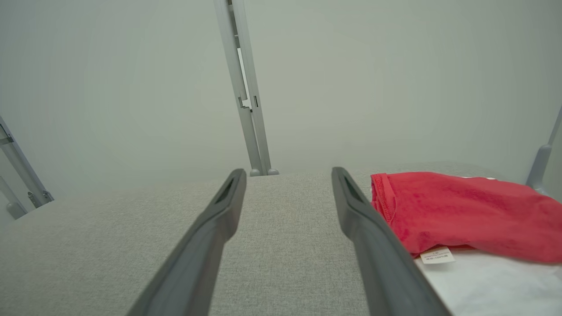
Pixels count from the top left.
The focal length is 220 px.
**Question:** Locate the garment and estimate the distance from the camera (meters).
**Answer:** (460, 211), 0.236 meters

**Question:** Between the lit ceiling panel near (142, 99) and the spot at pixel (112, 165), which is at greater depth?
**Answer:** The camera can't see the lit ceiling panel from here.

